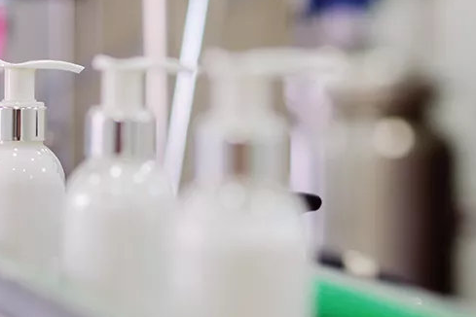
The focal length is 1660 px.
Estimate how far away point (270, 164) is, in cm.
72.8
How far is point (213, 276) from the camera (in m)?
0.721
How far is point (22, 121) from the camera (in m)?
0.861
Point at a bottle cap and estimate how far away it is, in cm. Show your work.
Location: (241, 122)
Edge pixels: (234, 53), (247, 179)
Size in pixels = √((247 - 234)² + (179 - 53)²) = 127 px
Real size ≈ 5.6 cm
Depth = focal length · real size / size in pixels = 1660 · 5.6 / 127 = 73.2 cm
